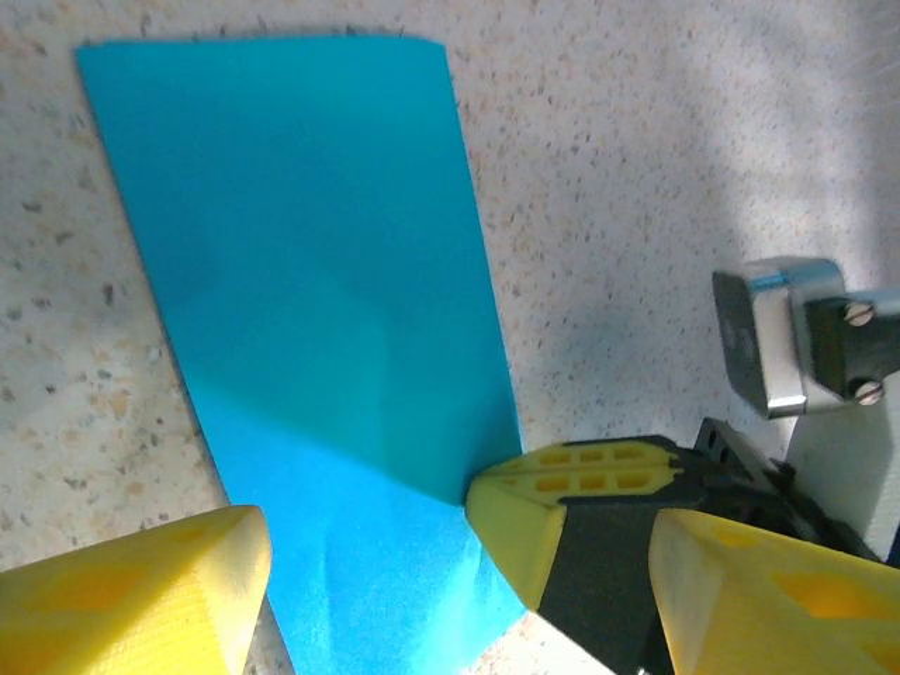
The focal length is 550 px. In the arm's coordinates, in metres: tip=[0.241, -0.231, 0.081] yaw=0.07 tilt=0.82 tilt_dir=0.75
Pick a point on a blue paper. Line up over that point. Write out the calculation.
Blue paper: at (291, 172)
Spot straight below the gripper: (294, 465)
Error right in the image ≈ -0.002 m
Error up in the image ≈ 0.078 m
Image right, in the arm's axes = (cos(yaw), sin(yaw)) = (cos(0.07), sin(0.07)) = (0.998, 0.070)
Image up, in the arm's axes = (-sin(yaw), cos(yaw)) = (-0.070, 0.998)
Move = error right × image right + error up × image up = -0.002 × (0.998, 0.070) + 0.078 × (-0.070, 0.998) = (-0.007, 0.078) m
Target = tip + move = (0.241, -0.231) + (-0.007, 0.078) = (0.234, -0.153) m
Length of the move = √((-0.007)² + 0.078²) = 0.078 m
Lined up already (within 0.02 m)? 0.078 ≥ 0.02, so no
